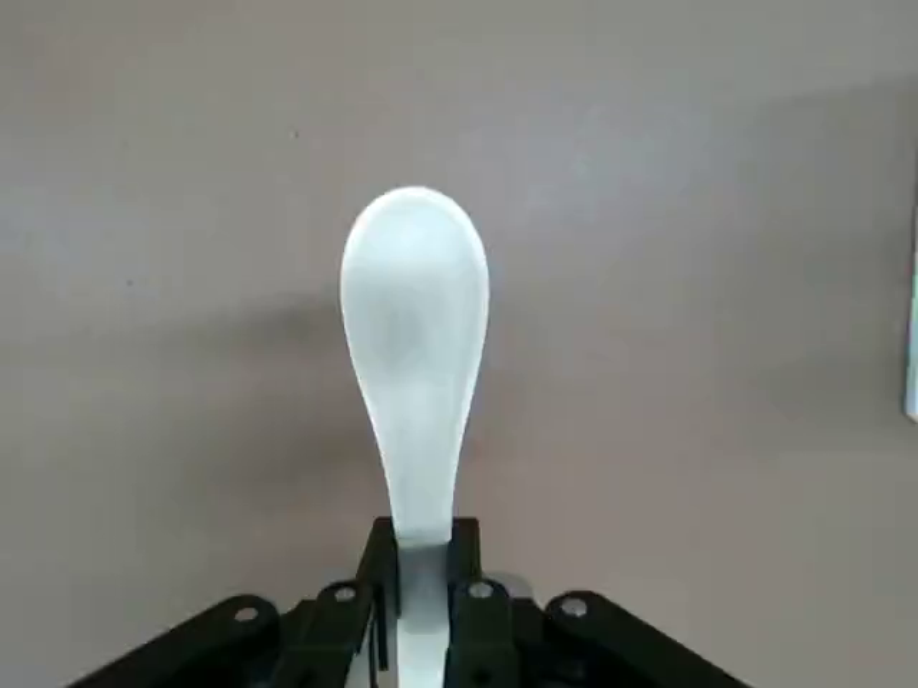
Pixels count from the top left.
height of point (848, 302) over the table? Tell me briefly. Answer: Its height is 0.00 meters.
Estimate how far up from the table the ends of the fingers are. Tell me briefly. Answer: I'd estimate 0.24 meters.
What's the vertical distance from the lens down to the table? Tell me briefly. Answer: It's 0.38 meters up.
